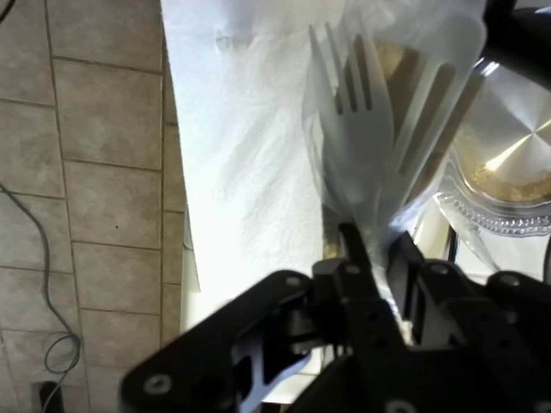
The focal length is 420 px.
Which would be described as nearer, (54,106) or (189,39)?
(189,39)

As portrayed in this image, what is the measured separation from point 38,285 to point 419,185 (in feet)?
5.625

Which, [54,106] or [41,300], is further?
[41,300]

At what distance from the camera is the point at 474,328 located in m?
0.091

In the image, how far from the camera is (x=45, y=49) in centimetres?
118.1

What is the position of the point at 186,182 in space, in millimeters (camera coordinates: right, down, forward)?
(-72, -20, 345)

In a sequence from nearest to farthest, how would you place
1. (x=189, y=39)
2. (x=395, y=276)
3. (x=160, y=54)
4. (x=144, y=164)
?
(x=395, y=276) → (x=189, y=39) → (x=160, y=54) → (x=144, y=164)

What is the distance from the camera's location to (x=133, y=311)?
1.633 meters

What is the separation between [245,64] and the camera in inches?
11.90

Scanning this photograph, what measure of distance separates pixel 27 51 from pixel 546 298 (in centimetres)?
138.5

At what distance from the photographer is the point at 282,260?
0.390m

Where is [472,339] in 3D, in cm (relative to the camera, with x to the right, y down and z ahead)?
(4.2, 2.8, 8.8)

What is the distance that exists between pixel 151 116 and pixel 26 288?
852 millimetres

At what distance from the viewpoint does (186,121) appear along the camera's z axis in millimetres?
315

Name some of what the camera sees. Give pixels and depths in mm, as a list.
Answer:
- cutlery packet [365,160]: 162 mm

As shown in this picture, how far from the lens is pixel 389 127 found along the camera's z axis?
0.521 ft

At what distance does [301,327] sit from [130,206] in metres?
1.382

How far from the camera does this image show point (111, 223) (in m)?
1.446
